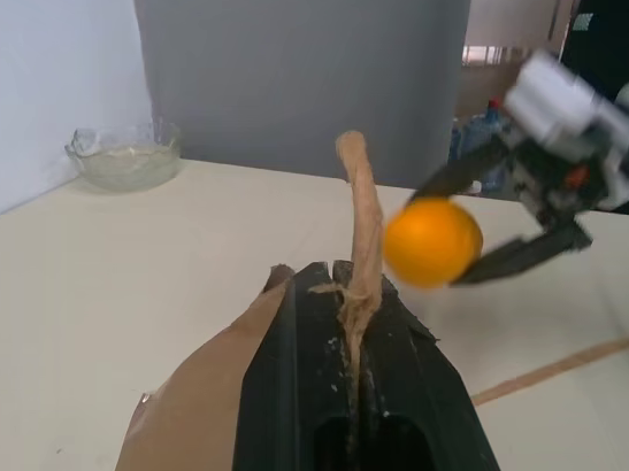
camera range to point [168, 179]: 66 cm
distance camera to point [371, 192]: 8 cm
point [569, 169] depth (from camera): 24 cm
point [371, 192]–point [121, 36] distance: 78 cm
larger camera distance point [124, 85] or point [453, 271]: Point [124, 85]
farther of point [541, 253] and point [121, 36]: Point [121, 36]
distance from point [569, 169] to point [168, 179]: 55 cm
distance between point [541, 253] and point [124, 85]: 70 cm
